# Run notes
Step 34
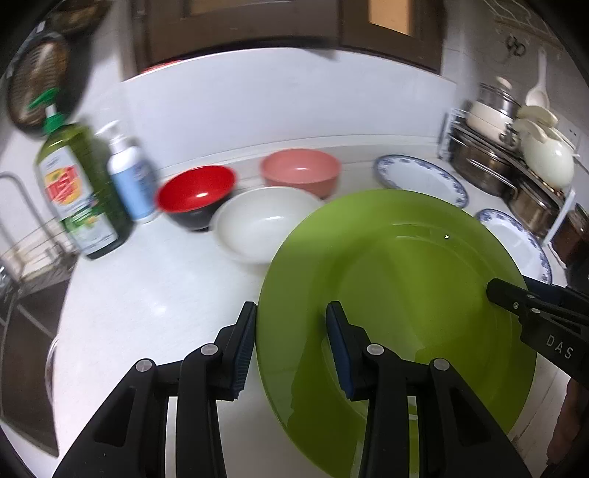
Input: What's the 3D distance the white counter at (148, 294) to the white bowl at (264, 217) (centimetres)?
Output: 18.2
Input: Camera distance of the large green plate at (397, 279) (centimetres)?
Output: 14.8
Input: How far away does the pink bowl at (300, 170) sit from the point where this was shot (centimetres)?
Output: 38.1
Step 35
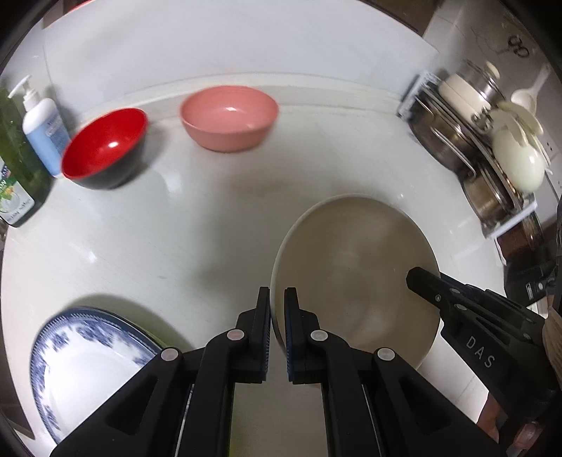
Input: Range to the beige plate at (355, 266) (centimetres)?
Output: 16.5
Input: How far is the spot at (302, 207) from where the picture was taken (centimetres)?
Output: 24.3
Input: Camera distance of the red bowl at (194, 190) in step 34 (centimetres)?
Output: 32.4
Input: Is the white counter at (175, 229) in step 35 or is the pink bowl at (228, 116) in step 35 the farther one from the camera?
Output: pink bowl
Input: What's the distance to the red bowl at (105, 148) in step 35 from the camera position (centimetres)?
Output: 19.7
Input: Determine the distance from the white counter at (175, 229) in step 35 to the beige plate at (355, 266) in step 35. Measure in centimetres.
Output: 17.4
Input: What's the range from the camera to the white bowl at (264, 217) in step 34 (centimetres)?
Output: 29.2
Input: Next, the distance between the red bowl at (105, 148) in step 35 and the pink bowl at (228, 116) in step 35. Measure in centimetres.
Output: 18.1
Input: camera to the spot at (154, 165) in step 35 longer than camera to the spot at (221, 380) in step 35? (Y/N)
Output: Y.
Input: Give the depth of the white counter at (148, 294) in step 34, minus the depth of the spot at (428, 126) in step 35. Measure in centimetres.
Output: -12.7
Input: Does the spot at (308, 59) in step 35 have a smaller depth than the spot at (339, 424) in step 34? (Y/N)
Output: N.
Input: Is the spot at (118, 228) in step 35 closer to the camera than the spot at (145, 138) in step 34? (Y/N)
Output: Y.
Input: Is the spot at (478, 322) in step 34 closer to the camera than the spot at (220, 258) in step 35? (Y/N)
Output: Y.
